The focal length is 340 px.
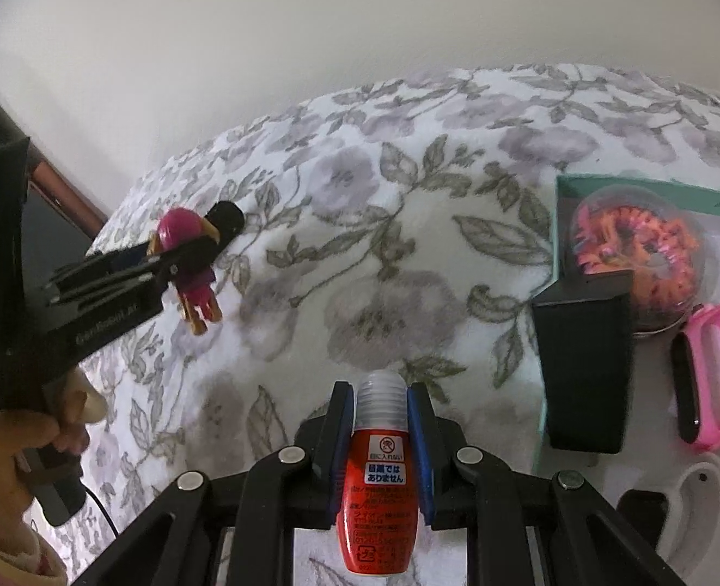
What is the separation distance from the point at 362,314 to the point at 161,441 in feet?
0.571

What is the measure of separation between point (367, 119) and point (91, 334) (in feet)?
0.960

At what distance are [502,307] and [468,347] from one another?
0.084 ft

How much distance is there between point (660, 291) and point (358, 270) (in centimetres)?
15.7

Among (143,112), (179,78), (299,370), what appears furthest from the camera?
(143,112)

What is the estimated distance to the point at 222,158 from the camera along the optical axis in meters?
0.414

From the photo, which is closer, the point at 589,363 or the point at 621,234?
the point at 589,363

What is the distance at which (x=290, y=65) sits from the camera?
0.380 m

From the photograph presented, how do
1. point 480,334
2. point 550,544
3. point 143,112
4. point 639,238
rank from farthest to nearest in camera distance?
point 143,112, point 480,334, point 639,238, point 550,544

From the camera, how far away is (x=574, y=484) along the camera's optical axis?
0.190 feet

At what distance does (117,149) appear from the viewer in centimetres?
69.0

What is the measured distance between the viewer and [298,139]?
33.6 cm

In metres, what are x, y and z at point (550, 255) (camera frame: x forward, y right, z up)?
(0.149, 0.096, 0.019)

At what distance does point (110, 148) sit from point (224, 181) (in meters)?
0.702

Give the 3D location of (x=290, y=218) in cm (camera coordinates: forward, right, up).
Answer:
(25.7, -5.5, 5.9)

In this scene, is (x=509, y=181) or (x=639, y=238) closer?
(x=639, y=238)

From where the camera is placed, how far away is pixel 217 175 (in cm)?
38.7

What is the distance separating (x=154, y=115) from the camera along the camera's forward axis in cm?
54.4

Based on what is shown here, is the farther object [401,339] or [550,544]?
[401,339]

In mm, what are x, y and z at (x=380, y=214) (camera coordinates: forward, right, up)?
(214, 13, 51)

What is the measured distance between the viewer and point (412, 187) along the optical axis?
0.215 metres

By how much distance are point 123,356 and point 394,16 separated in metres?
0.459

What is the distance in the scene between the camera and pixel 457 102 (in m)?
0.254
